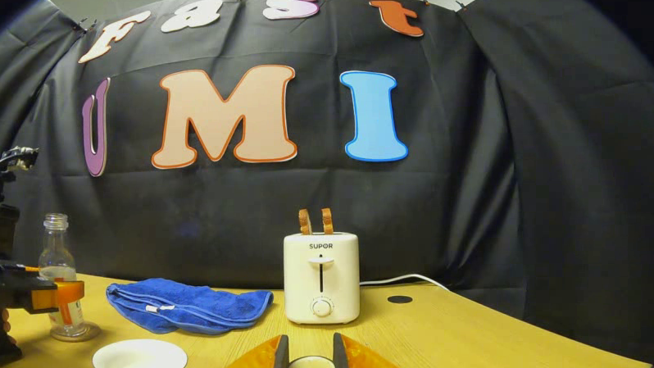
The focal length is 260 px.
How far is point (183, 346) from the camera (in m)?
0.325
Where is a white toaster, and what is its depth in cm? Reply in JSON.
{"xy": [322, 257], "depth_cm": 43.4}
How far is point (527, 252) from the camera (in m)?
0.559
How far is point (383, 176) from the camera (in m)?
0.670
